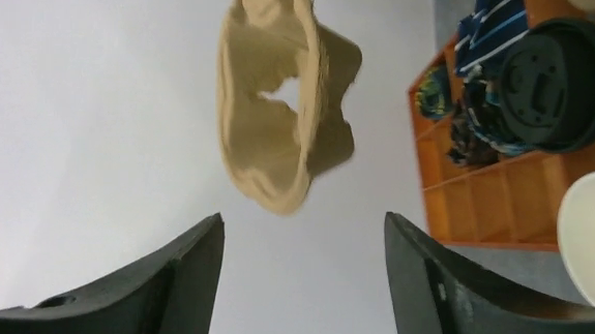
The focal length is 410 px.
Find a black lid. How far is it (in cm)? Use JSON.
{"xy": [561, 71], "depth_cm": 23.8}
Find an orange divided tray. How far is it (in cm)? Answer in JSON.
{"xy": [507, 192], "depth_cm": 41.6}
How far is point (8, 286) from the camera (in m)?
0.682
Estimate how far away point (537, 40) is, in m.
0.256
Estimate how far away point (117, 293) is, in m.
0.077
